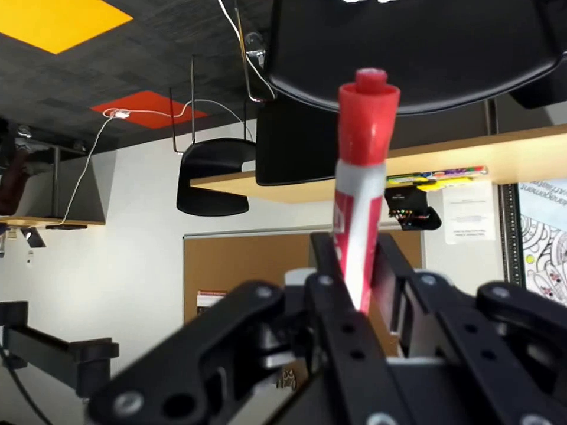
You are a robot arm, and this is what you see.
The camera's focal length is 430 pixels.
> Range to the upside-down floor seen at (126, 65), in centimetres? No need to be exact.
233 centimetres
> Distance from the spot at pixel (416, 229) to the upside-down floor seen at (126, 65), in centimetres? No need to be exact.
177 centimetres
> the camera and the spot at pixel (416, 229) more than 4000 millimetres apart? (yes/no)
no
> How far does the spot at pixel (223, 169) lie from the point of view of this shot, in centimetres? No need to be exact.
266 centimetres
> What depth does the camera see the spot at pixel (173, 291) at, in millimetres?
3345 millimetres
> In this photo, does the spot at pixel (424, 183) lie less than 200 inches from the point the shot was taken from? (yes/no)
yes
